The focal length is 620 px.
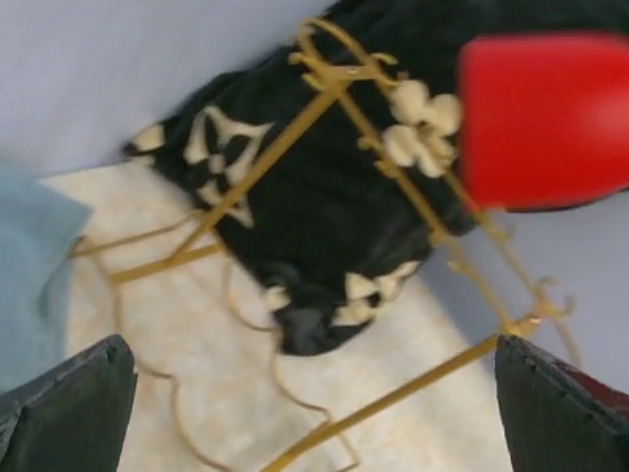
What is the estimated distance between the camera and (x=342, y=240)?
0.740 metres

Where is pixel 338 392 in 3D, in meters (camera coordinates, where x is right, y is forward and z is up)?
(0.029, 0.750, -0.192)

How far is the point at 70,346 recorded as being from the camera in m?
0.571

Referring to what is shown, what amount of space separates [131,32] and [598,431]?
1.912 feet

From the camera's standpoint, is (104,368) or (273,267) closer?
(104,368)

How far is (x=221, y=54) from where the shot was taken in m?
0.711

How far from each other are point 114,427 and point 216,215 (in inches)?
18.25

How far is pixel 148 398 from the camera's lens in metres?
0.591

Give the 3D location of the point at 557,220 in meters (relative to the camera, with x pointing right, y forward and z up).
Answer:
(0.357, 0.910, 0.023)

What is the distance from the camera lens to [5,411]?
3.74 inches

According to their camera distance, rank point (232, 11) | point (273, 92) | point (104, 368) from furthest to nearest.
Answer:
point (273, 92) > point (232, 11) > point (104, 368)

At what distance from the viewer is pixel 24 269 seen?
0.548 metres

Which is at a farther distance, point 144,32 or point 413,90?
point 413,90

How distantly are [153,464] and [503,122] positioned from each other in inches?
17.60

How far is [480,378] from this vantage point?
95.6 cm

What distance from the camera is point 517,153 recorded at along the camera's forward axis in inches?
11.04

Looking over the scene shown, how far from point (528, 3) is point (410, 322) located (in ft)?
1.505

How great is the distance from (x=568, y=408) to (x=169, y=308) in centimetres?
59.8

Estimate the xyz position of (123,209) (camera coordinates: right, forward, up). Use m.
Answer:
(-0.217, 0.702, 0.030)

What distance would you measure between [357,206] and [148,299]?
0.258m

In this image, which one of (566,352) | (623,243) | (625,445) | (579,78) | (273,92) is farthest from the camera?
(566,352)

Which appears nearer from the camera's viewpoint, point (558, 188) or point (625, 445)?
point (625, 445)

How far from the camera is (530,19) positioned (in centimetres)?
69.0
